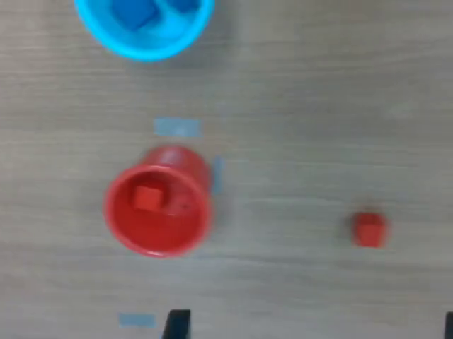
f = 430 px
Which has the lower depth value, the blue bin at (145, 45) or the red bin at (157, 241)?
The blue bin is closest.
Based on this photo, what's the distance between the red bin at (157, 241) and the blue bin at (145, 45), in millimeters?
My estimate is 179 millimeters.
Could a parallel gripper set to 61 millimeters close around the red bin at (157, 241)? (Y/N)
N
